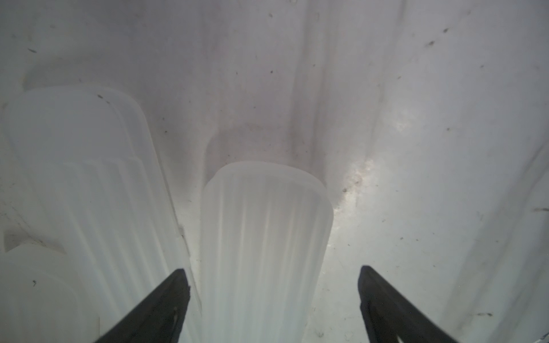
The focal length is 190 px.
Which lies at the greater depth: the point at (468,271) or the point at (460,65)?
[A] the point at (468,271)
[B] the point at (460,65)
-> A
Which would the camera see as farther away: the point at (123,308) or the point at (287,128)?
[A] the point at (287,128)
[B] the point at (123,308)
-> B
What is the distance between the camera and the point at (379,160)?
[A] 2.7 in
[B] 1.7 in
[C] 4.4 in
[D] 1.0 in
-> C
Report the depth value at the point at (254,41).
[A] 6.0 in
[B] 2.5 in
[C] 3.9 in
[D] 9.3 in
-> C
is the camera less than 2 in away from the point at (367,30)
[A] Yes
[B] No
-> B
